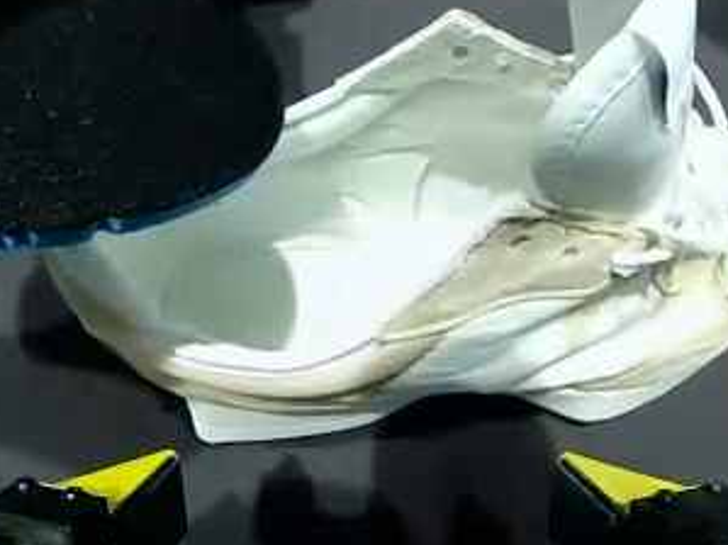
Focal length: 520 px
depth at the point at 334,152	158 mm
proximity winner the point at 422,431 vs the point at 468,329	the point at 468,329
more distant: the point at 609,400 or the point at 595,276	the point at 609,400
